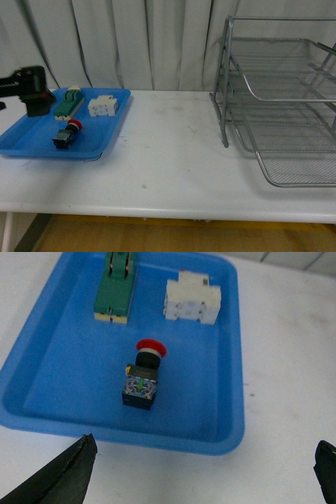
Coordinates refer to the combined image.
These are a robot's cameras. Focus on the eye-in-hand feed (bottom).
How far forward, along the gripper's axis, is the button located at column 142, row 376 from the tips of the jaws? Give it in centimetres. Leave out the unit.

18.3

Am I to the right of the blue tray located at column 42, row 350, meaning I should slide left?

Yes.

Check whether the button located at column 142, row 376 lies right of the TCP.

No.

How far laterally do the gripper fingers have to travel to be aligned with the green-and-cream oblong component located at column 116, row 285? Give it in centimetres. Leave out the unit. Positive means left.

+9.1

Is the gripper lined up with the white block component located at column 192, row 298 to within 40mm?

Yes.

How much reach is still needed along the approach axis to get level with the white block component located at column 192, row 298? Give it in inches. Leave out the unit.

11.7

